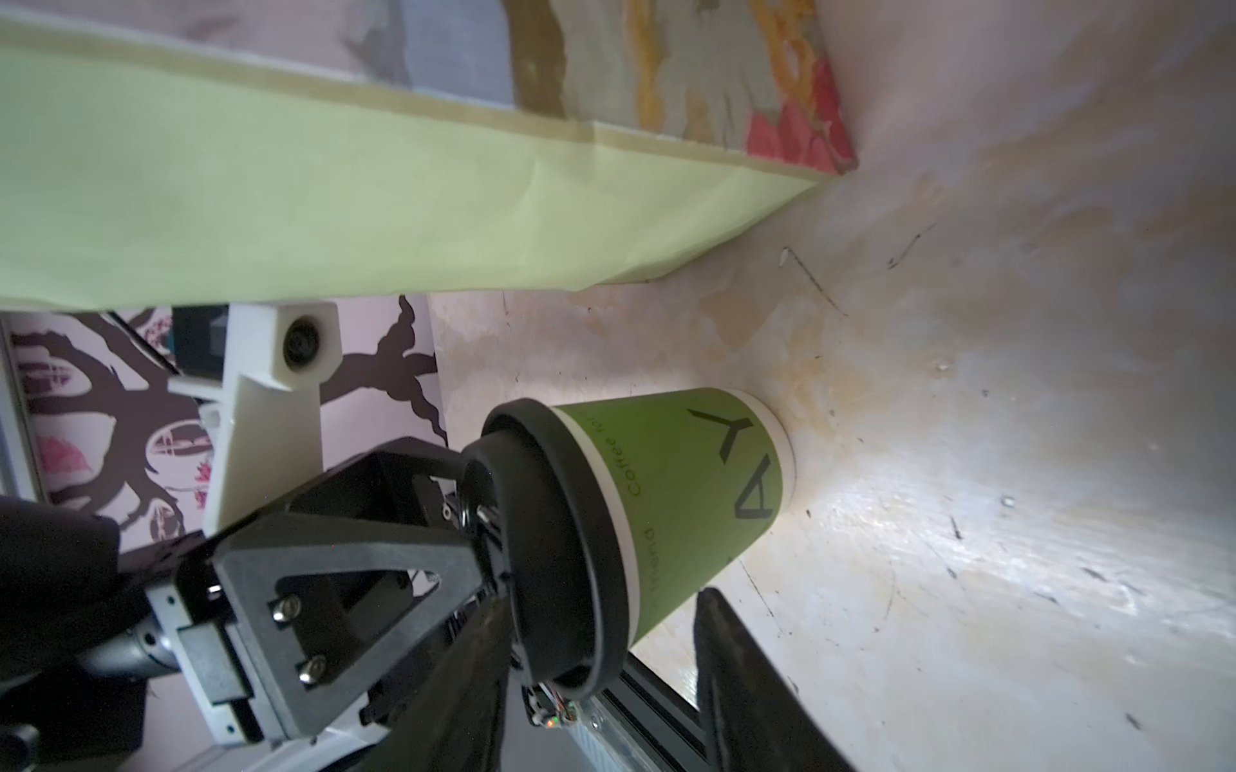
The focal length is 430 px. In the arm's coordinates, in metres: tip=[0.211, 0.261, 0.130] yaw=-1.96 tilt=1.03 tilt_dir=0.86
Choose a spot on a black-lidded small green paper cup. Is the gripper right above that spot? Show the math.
Black-lidded small green paper cup: pixel (671, 468)
Spot straight below the gripper: (870, 477)
Gap right in the picture ≈ -0.027 m
Gap up in the picture ≈ 0.011 m
Picture right, in the arm's axes = (cos(yaw), sin(yaw)) = (cos(-1.96), sin(-1.96)) = (-0.379, -0.925)
Picture up, in the arm's axes = (-sin(yaw), cos(yaw)) = (0.925, -0.379)
Move = gap right · picture right + gap up · picture up = -0.027 · (-0.379, -0.925) + 0.011 · (0.925, -0.379) = (0.020, 0.021) m
Goal = tip + move = (0.211, 0.261) + (0.020, 0.021) = (0.231, 0.282) m
Distance to move = √(0.020² + 0.021²) = 0.029 m
Lined up (within 0.02 m)? 0.029 ≥ 0.02, so no
